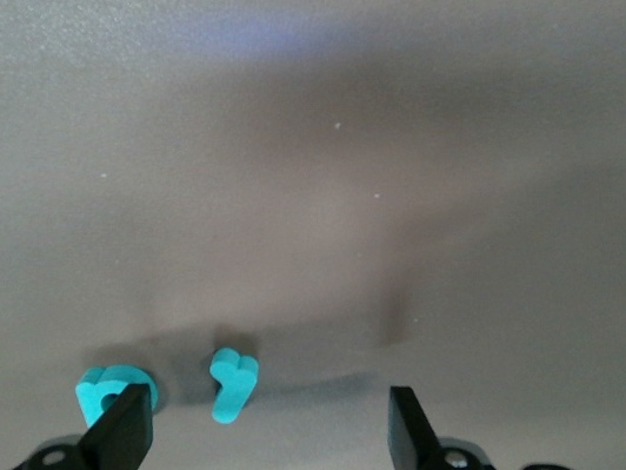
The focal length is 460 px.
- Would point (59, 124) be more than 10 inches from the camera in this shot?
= no
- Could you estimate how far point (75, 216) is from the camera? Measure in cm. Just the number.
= 13.9
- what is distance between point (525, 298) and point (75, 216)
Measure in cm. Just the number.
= 14.7
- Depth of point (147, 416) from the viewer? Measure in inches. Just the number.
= 5.8
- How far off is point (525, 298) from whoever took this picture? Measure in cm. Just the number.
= 15.2
